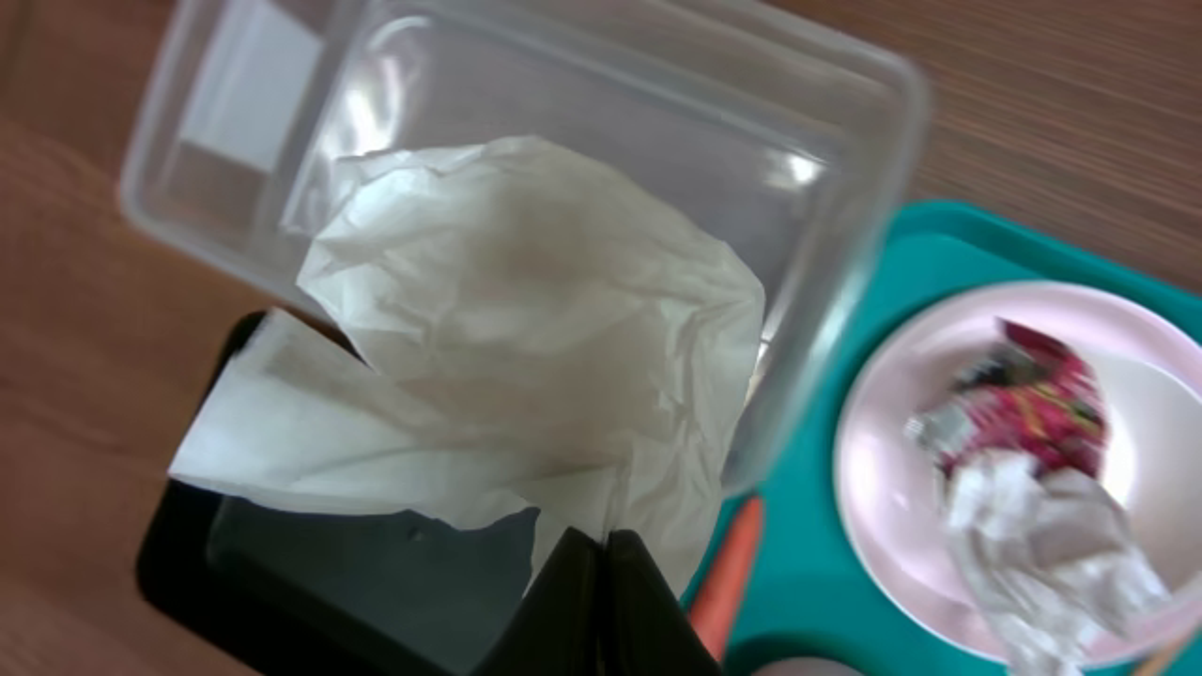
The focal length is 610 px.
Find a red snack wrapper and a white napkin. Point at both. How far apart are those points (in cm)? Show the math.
Red snack wrapper: at (1024, 406), depth ≈ 24.4 cm
White napkin: at (1058, 573), depth ≈ 23.5 cm
Difference in the image plane ≈ 6.5 cm
Depth difference = 24.4 − 23.5 = 0.9 cm
Total distance = √(difference in the image plane² + depth difference²) = √(6.5² + 0.9²) = 6.6 cm
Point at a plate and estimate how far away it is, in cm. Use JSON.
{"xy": [1095, 320], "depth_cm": 29.0}
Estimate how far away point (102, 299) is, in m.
0.40
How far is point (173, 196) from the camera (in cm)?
30.0
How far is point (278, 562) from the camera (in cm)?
37.6
